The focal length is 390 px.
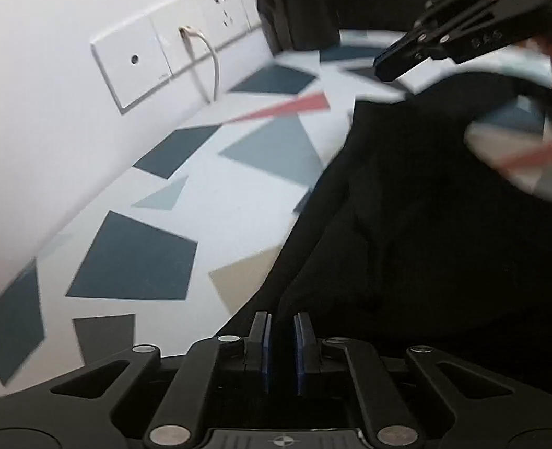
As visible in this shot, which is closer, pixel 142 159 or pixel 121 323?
pixel 121 323

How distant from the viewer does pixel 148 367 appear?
86mm

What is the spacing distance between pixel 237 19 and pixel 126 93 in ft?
0.687

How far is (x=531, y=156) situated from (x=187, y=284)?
31.4 cm

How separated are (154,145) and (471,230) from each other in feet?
1.208

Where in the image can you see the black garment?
[438, 218]

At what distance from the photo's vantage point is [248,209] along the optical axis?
0.323 meters

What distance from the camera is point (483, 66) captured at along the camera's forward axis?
427mm

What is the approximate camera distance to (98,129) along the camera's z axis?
38.9cm

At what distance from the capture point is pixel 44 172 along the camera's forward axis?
347mm

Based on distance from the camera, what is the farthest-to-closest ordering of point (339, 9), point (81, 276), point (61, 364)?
1. point (339, 9)
2. point (81, 276)
3. point (61, 364)

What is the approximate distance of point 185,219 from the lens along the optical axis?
33.2 cm

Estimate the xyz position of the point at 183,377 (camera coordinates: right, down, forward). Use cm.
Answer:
(-2.1, 3.4, 8.0)

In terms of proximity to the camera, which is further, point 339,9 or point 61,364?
point 339,9

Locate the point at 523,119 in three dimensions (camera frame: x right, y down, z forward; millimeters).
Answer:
(256, -110, 333)

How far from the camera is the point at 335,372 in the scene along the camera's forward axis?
94 millimetres

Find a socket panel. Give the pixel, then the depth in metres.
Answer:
(172,41), 0.429 metres

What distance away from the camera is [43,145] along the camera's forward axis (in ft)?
1.116

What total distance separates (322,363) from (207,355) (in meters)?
0.031
